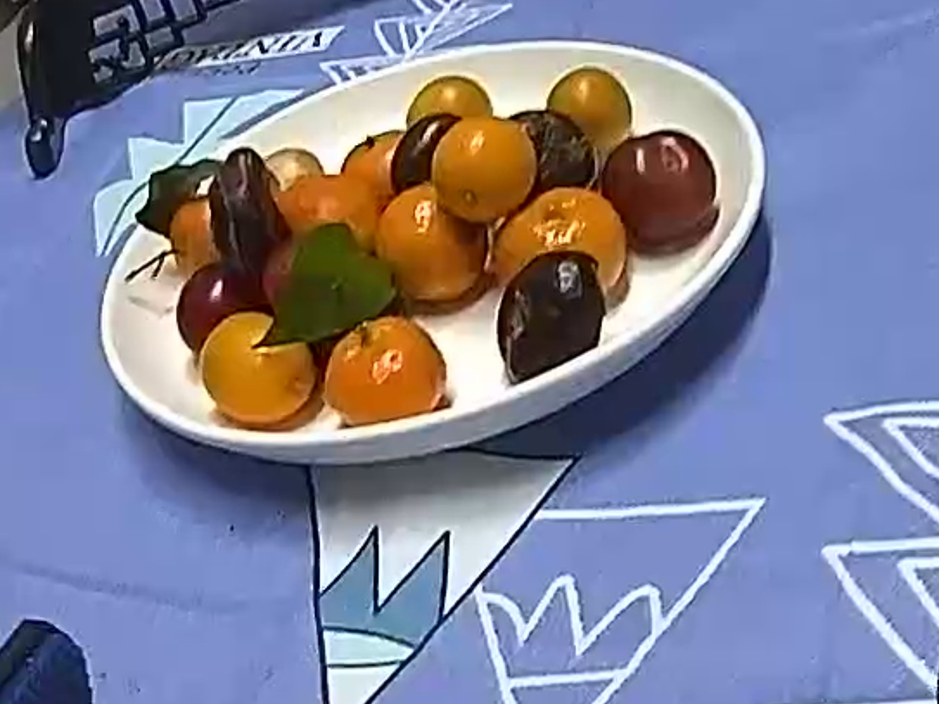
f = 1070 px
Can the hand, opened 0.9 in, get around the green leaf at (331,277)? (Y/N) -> N
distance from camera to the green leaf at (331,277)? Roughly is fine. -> Estimated at 14 in.
